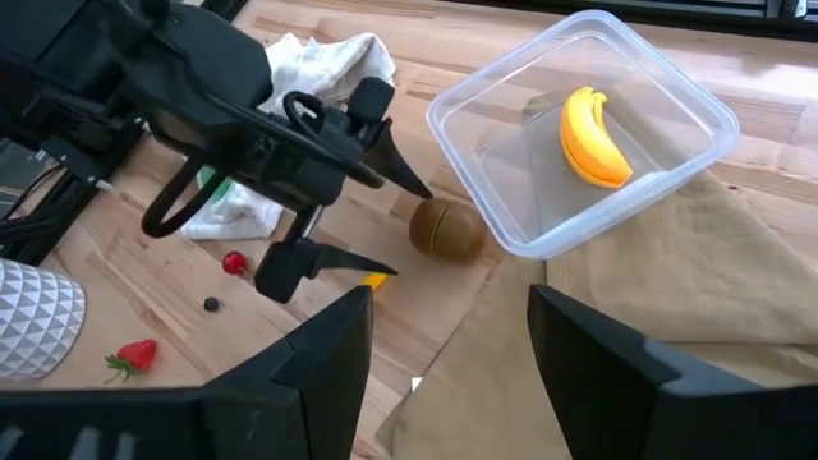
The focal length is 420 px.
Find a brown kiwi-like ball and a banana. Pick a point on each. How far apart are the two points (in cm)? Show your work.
Brown kiwi-like ball: pixel (447, 228), depth ≈ 34.2 cm
Banana: pixel (594, 157), depth ≈ 32.5 cm
Difference in the image plane ≈ 12.7 cm
Depth difference = 34.2 − 32.5 = 1.7 cm
Distance = √(difference in the image plane² + depth difference²) = √(12.7² + 1.7²) = 12.8 cm
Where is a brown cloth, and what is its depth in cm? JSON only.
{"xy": [688, 272], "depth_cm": 30.2}
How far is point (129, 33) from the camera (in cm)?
23.1
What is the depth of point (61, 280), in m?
0.51
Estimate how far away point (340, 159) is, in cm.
29.6
